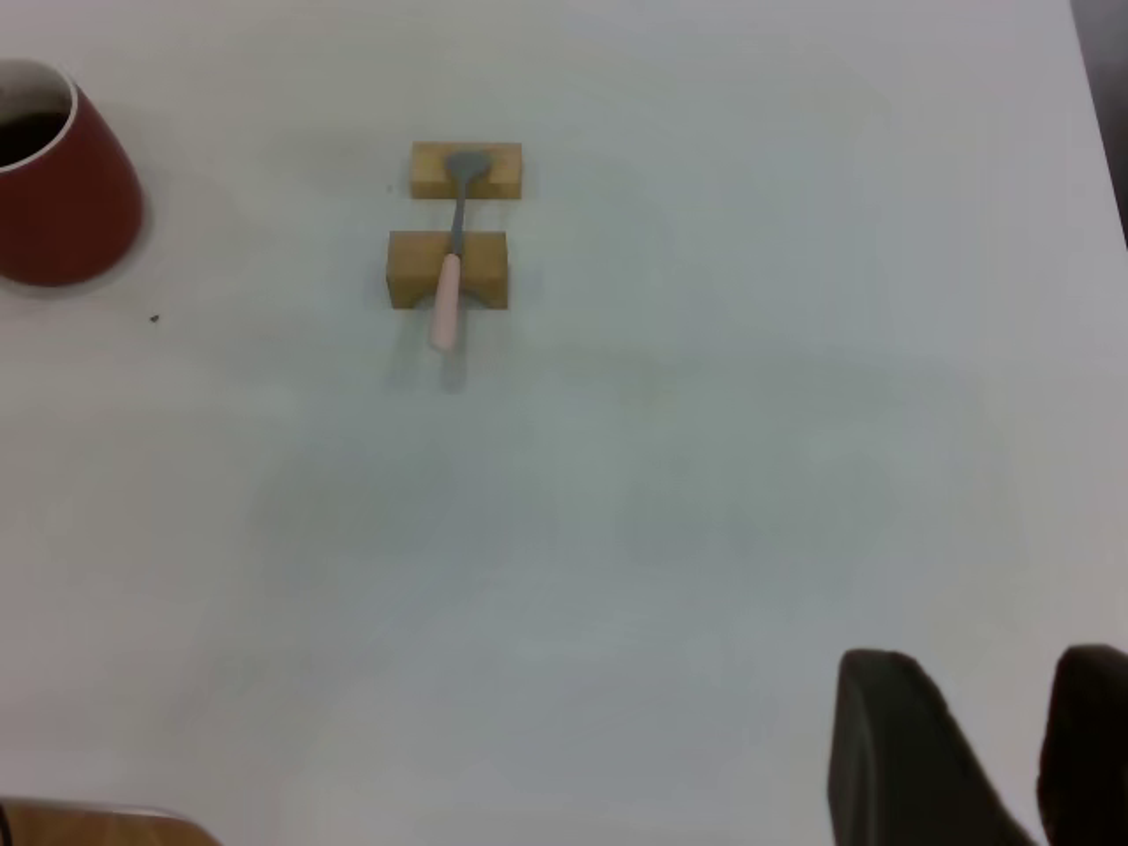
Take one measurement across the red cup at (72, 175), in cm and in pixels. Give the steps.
Actual size: about 10.8 cm
Edge pixels: (72, 80), (72, 282)
Size in the image = 282 - 80 = 202 px
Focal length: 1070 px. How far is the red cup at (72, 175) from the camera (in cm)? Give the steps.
Distance from the camera = focal length * actual size / size in the image = 1070 * 10.8 / 202 = 57.2 cm
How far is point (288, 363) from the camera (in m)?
0.57
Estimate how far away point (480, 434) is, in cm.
54.8
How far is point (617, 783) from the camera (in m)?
0.47
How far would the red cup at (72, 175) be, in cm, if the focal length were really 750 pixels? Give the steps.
Distance from the camera = focal length * actual size / size in the image = 750 * 10.8 / 202 = 40.1 cm
